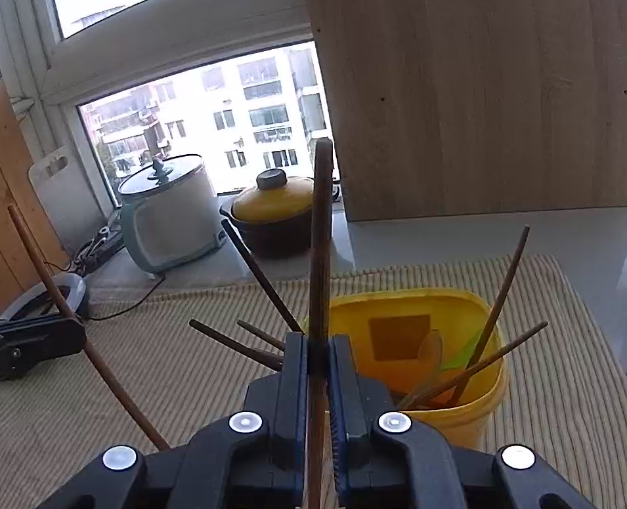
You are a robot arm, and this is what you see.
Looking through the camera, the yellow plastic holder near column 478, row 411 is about 207 millimeters away.
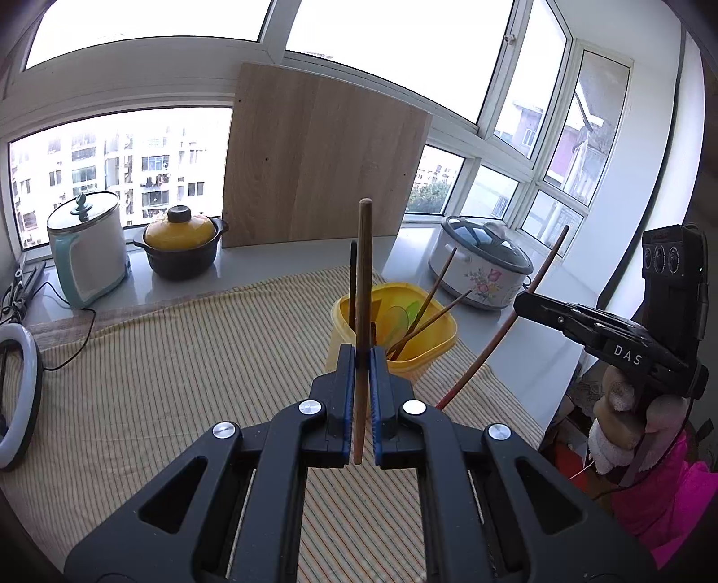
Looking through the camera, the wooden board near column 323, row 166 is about 612 millimeters away.
